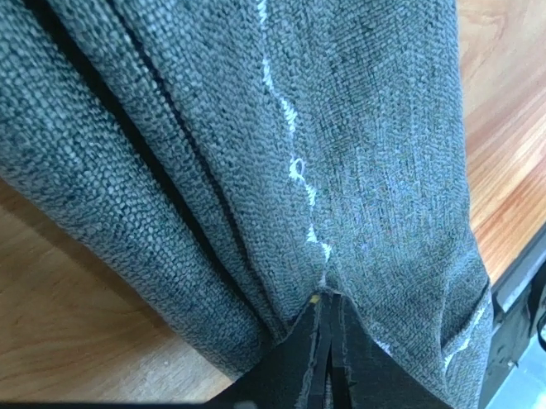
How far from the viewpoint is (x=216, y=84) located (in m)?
0.091

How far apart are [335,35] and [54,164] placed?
0.196 feet

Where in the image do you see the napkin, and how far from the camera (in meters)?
[317,126], 0.117 meters

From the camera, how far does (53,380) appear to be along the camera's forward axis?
0.103 metres

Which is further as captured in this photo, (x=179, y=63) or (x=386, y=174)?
(x=386, y=174)

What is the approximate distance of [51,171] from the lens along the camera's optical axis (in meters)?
0.079

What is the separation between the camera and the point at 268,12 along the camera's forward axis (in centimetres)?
9.8

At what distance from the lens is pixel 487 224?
0.251 m

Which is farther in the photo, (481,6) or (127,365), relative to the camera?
(481,6)

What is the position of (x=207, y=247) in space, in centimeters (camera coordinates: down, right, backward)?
(0.9, -1.3, -10.7)

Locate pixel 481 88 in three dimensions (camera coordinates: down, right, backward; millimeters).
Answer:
(-42, 75, -189)

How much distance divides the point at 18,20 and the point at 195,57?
2.5cm

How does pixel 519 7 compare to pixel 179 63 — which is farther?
pixel 519 7

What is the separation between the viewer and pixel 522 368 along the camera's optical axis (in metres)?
0.460

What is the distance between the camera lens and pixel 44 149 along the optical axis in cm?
7.7

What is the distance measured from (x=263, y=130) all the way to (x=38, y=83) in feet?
0.131

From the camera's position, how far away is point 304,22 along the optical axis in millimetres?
104

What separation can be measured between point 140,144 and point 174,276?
2.6cm
